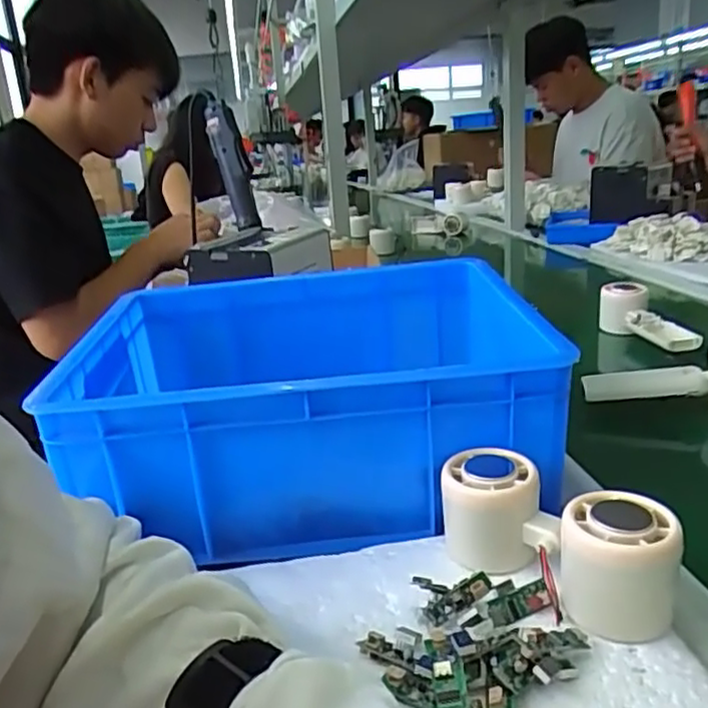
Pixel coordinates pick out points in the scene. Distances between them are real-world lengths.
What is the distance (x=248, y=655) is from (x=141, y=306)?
41.8 cm

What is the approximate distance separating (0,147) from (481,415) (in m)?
0.85

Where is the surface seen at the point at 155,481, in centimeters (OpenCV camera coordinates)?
(-12.4, 8.0, 41.7)

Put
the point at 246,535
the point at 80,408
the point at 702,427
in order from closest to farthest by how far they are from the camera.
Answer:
the point at 80,408 < the point at 246,535 < the point at 702,427

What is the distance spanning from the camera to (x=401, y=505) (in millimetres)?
440

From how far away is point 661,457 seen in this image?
616mm

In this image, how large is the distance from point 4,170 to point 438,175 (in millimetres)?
1713

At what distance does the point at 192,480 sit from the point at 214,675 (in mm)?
183

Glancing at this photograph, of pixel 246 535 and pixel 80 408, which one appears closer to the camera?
pixel 80 408

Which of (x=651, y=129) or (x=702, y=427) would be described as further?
(x=651, y=129)

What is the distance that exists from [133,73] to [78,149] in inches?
6.84

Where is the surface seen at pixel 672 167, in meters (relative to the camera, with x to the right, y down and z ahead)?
(0.648, -0.379, 1.349)

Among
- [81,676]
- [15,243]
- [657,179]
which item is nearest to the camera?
[81,676]

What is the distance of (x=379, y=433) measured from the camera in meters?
0.41

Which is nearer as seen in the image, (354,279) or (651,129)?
(354,279)

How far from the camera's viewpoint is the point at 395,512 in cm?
44.3

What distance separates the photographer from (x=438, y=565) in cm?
39.6

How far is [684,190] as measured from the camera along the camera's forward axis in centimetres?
133.1

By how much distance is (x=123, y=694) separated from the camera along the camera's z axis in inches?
10.60

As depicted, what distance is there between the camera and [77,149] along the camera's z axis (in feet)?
3.60

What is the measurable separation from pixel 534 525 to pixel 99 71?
0.91 metres

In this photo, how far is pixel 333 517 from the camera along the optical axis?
445mm

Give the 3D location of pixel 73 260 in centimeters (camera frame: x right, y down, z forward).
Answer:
(-40.7, -13.5, 96.3)
